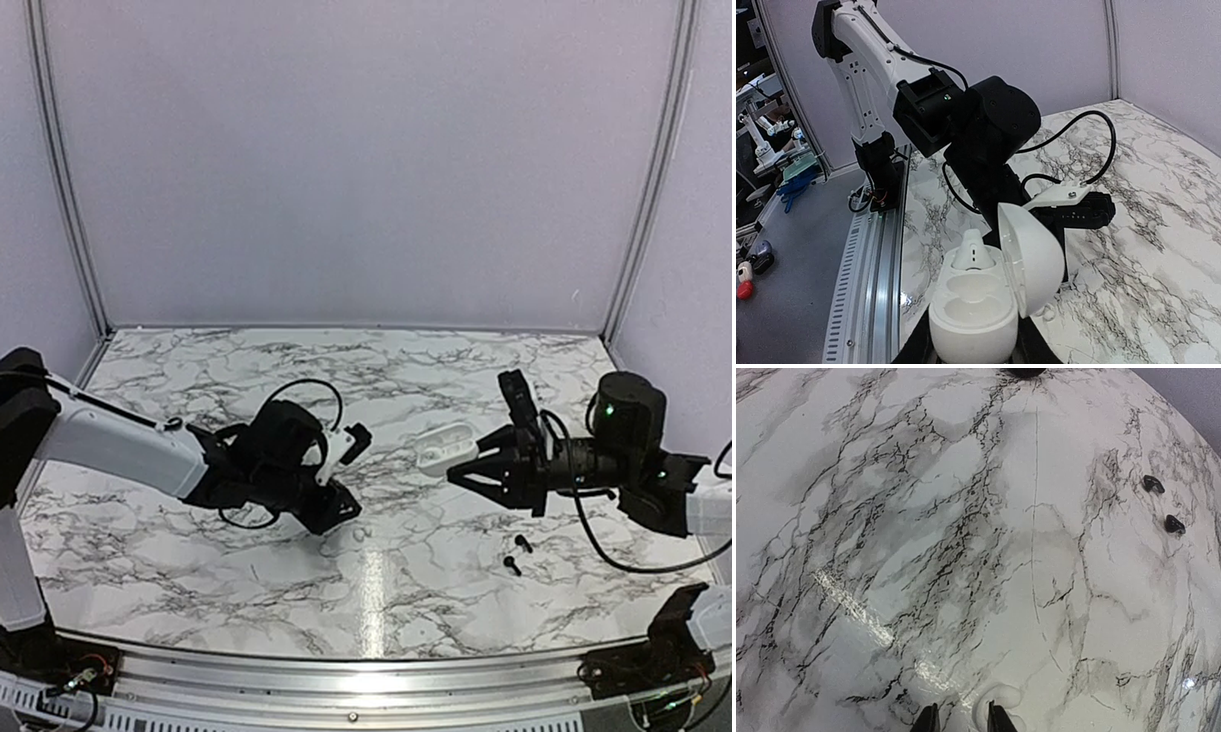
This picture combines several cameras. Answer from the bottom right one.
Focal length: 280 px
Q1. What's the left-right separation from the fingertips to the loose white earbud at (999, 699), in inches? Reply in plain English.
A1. Best guess: 0.7 in to the right.

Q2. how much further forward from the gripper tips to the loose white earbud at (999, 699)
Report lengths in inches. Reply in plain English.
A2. 1.1 in in the pointing direction.

